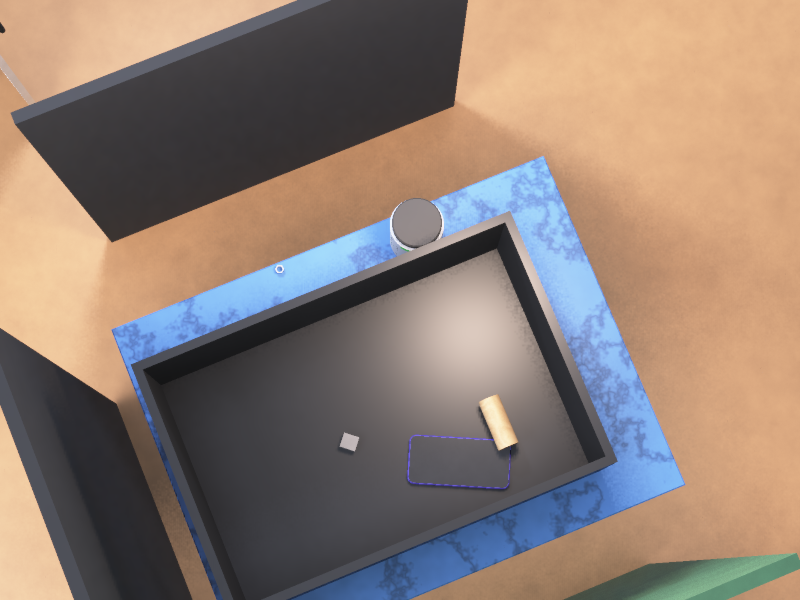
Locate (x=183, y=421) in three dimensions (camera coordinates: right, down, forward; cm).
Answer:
(-33.9, 19.0, 289.2)

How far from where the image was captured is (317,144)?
3696mm

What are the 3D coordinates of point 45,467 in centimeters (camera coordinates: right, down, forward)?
(-48.7, 23.0, 253.4)

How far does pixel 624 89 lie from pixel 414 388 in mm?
1201

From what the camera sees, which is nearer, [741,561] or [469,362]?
[741,561]

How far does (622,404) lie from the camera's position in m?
2.90

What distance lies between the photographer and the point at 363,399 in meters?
2.90

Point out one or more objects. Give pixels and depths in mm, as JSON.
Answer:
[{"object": "jar", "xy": [415, 225], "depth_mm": 2800}, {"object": "phone", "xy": [458, 462], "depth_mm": 2876}]

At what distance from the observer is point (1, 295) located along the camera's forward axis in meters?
3.78

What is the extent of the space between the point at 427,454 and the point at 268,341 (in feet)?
1.01

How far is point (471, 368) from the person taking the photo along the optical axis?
2.91 meters

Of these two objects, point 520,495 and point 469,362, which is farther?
point 469,362

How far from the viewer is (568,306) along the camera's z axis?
2.92 metres

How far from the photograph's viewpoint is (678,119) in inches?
151.41

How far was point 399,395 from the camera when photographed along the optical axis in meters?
2.90

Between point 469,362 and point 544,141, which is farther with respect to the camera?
point 544,141

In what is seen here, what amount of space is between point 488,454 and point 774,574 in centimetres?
63.5

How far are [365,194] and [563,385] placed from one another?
1114 mm
